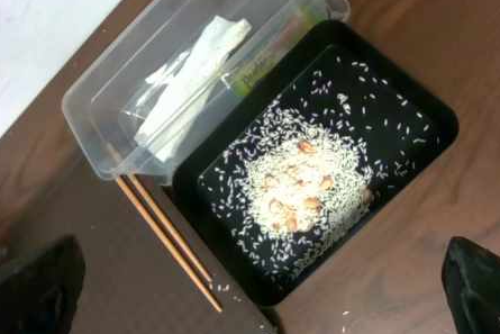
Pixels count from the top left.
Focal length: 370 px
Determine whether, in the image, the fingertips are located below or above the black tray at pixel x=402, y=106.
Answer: below
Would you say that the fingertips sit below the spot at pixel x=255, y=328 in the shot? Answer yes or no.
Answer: no
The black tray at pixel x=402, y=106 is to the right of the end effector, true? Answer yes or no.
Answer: yes
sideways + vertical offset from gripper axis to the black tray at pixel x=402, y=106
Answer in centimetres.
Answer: right by 15.2 centimetres; down by 6.2 centimetres
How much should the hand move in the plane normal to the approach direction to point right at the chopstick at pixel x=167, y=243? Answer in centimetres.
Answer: left by 11.4 centimetres; down by 23.9 centimetres
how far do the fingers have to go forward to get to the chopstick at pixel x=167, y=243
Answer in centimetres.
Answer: 28.3 centimetres
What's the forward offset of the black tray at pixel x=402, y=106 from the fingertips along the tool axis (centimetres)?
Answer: 29.4 centimetres
